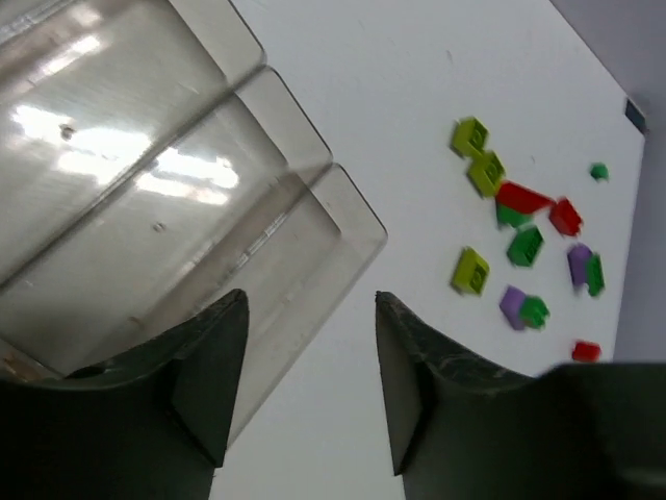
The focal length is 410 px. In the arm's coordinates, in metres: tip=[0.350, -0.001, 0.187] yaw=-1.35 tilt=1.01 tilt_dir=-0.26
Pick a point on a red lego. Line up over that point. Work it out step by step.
Red lego: pixel (523, 200)
Where the gripper would land: (174, 271)
Gap right in the image ≈ 0.398 m
Gap up in the image ≈ 0.071 m
Image right, in the arm's axes = (cos(yaw), sin(yaw)) = (cos(-1.35), sin(-1.35)) = (0.219, -0.976)
Image up, in the arm's axes = (-sin(yaw), cos(yaw)) = (0.976, 0.219)
Move = gap right · image right + gap up · image up = 0.398 · (0.219, -0.976) + 0.071 · (0.976, 0.219) = (0.156, -0.373) m
Target = tip + move = (0.350, -0.001) + (0.156, -0.373) = (0.506, -0.374) m
Length of the move = √(0.156² + (-0.373)²) = 0.404 m
Lined up to begin with (within 0.02 m)? 0.404 ≥ 0.02, so no
